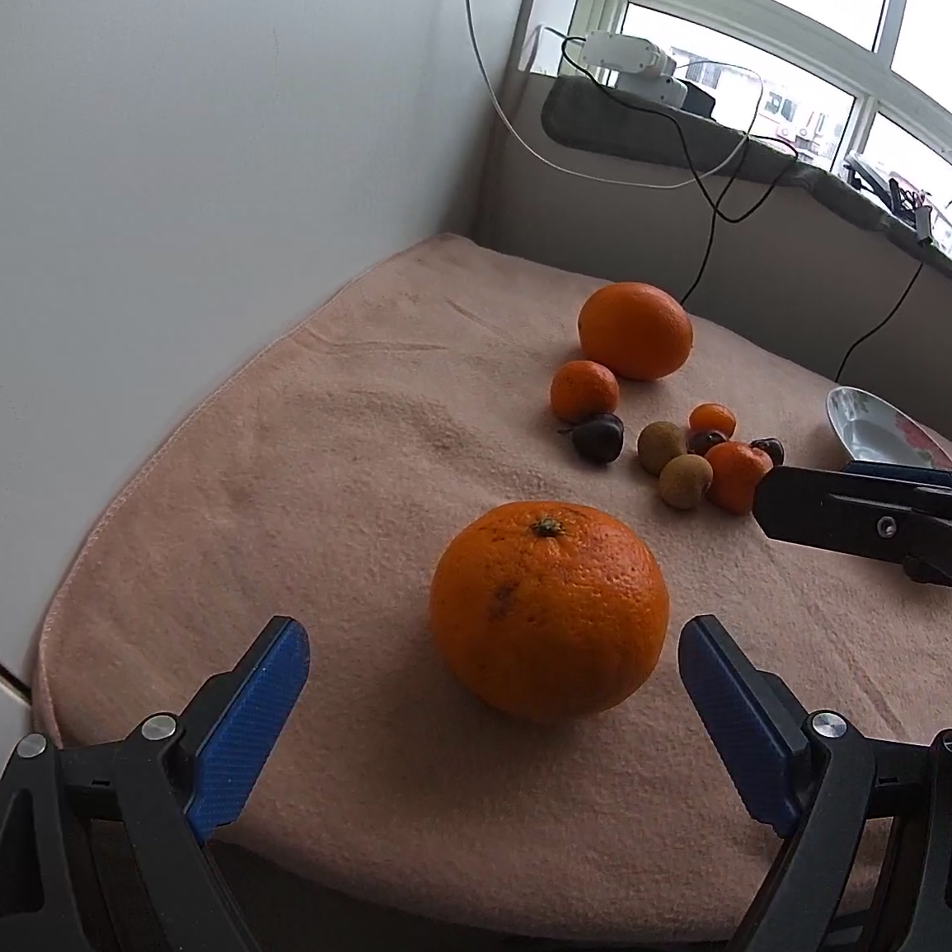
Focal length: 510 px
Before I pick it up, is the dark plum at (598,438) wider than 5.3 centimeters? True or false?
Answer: false
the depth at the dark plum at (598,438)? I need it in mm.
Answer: 243 millimeters
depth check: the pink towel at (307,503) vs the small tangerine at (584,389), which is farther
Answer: the small tangerine
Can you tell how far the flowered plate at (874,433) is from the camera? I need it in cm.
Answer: 33.2 centimeters
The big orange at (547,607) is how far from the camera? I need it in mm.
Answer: 124 millimeters
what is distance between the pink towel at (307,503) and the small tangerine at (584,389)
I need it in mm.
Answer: 148 millimeters
